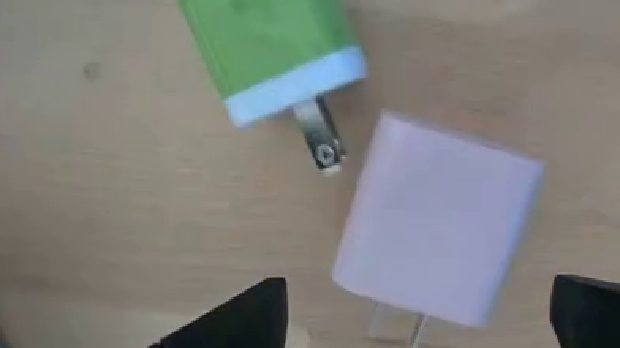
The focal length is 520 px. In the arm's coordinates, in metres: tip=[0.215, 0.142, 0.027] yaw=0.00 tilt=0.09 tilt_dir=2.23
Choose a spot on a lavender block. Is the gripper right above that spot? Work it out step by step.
Lavender block: pixel (442, 236)
Spot straight below the gripper: (425, 275)
Offset right in the image ≈ 0.004 m
Offset up in the image ≈ 0.009 m
Image right, in the arm's axes = (cos(yaw), sin(yaw)) = (cos(0.00), sin(0.00)) = (1.000, 0.000)
Image up, in the arm's axes = (-sin(yaw), cos(yaw)) = (0.000, 1.000)
Move = offset right × image right + offset up × image up = 0.004 × (1.000, 0.000) + 0.009 × (0.000, 1.000) = (0.004, 0.009) m
Target = tip + move = (0.215, 0.142) + (0.004, 0.009) = (0.219, 0.151) m
Distance to move = √(0.004² + 0.009²) = 0.010 m
Lined up (within 0.02 m)? 0.010 < 0.02, so yes
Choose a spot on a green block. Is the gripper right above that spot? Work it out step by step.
Green block: pixel (261, 16)
Spot straight below the gripper: (425, 275)
Offset right in the image ≈ -0.035 m
Offset up in the image ≈ 0.057 m
Image right, in the arm's axes = (cos(yaw), sin(yaw)) = (cos(0.00), sin(0.00)) = (1.000, 0.000)
Image up, in the arm's axes = (-sin(yaw), cos(yaw)) = (0.000, 1.000)
Move = offset right × image right + offset up × image up = -0.035 × (1.000, 0.000) + 0.057 × (0.000, 1.000) = (-0.035, 0.057) m
Target = tip + move = (0.215, 0.142) + (-0.035, 0.057) = (0.180, 0.199) m
Distance to move = √((-0.035)² + 0.057²) = 0.067 m
Lined up (within 0.02 m)? 0.067 ≥ 0.02, so no
